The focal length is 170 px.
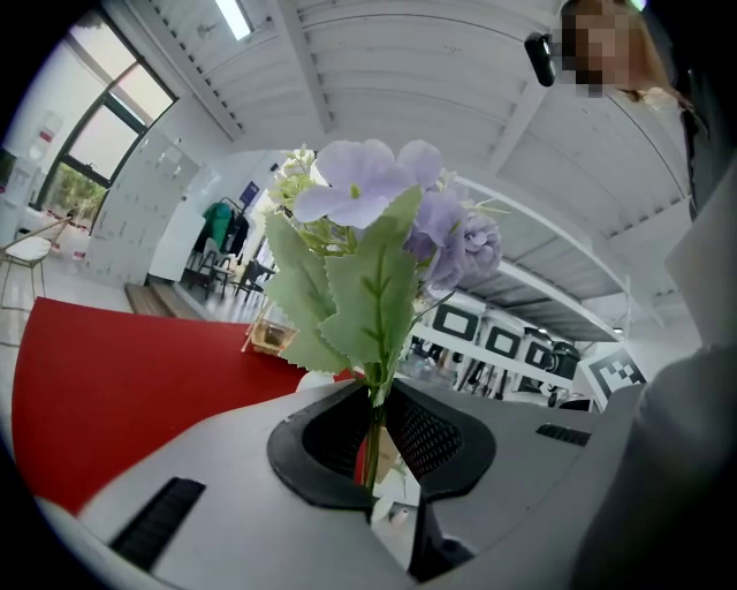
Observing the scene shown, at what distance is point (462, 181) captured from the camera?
814 mm

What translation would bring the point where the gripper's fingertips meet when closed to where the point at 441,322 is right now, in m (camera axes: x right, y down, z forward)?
(0.350, 0.097, 0.761)

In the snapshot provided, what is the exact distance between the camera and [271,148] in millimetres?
1939

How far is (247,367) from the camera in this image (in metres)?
0.340

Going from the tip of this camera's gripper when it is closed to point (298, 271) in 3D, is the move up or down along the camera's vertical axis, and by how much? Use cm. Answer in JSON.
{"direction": "up", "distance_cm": 6.5}

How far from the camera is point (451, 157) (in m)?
1.460

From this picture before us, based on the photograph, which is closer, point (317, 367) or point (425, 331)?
point (317, 367)

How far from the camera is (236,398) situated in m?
0.231

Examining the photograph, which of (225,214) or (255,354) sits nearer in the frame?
(255,354)

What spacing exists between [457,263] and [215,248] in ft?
10.933

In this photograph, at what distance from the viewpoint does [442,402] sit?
0.234ft

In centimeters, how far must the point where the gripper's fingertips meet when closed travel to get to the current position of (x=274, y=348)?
40.6

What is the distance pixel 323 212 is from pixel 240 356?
0.465 meters

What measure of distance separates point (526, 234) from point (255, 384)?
5.146 ft

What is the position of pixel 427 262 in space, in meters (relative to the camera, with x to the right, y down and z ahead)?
(0.032, -0.018, 0.099)

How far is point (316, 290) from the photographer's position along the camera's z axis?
0.091 metres

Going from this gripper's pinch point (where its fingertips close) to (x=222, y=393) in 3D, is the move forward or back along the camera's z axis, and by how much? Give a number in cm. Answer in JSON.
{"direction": "forward", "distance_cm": 11.1}

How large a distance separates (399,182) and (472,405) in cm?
12.2

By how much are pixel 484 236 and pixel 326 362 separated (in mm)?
128

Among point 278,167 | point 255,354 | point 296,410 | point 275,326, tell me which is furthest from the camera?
point 278,167

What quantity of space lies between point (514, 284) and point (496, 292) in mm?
232

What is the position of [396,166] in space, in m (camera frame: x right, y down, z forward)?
(0.014, -0.074, 0.088)

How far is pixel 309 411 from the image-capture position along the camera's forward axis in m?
0.063

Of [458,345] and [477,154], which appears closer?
[458,345]

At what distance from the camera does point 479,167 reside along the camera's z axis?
1.414 m

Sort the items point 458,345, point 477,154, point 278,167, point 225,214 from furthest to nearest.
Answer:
point 278,167, point 225,214, point 477,154, point 458,345

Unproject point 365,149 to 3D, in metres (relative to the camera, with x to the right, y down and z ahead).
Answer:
(-0.004, -0.084, 0.085)
